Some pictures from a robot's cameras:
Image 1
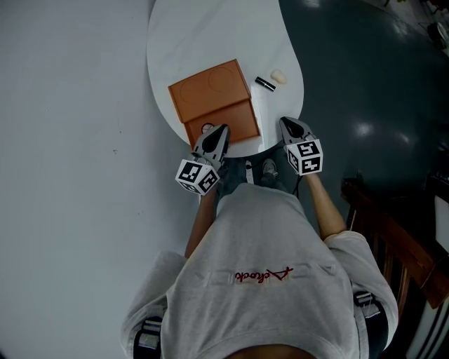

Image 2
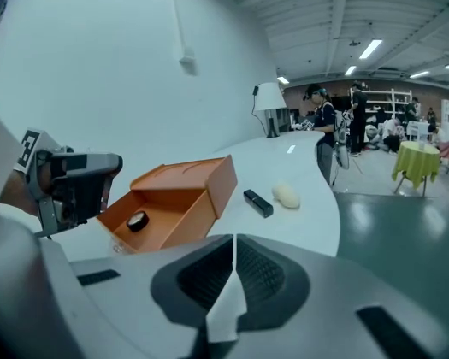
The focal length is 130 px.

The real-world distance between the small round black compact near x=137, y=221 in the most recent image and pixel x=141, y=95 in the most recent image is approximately 0.490 meters.
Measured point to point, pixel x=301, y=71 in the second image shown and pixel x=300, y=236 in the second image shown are 5.241 meters apart.
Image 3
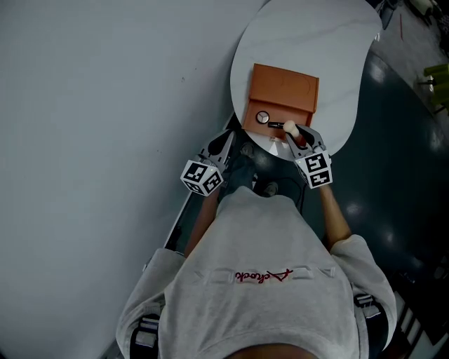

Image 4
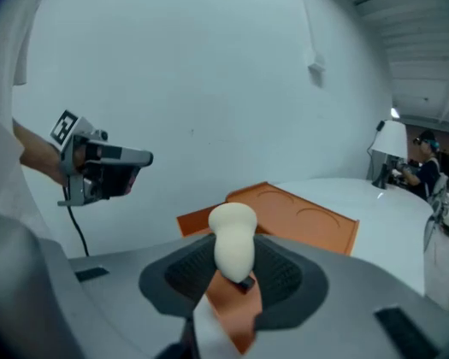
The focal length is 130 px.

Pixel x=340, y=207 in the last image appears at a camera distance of 0.339 meters.
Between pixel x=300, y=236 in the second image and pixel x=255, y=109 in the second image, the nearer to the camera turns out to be pixel x=300, y=236 in the second image.
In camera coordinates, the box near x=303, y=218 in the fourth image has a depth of 0.216 meters.
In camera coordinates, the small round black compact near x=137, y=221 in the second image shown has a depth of 0.245 meters.
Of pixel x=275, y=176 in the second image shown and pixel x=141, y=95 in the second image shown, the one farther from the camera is pixel x=141, y=95 in the second image shown.
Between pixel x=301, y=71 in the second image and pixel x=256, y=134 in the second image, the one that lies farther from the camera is pixel x=301, y=71 in the second image.
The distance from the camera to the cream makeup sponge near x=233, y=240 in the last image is 0.106 meters.
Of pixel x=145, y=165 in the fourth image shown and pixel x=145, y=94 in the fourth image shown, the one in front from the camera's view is pixel x=145, y=165 in the fourth image shown.
